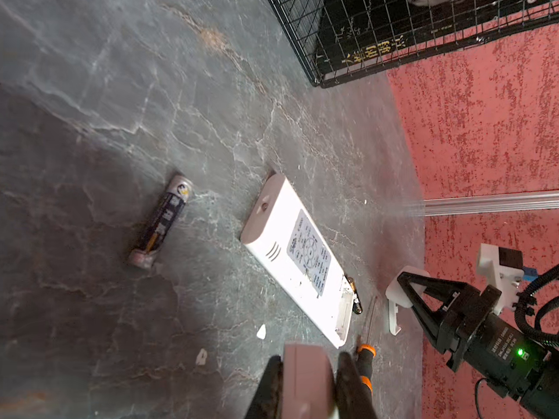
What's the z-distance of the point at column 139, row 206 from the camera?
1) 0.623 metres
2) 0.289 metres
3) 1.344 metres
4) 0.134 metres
4

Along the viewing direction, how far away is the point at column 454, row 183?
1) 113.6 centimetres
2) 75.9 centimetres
2

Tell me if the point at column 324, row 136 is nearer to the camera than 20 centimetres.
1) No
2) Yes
1

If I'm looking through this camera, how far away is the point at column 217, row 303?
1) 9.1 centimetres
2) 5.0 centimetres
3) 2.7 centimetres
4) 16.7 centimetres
4

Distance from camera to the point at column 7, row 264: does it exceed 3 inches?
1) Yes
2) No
1

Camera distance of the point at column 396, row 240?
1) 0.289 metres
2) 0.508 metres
2

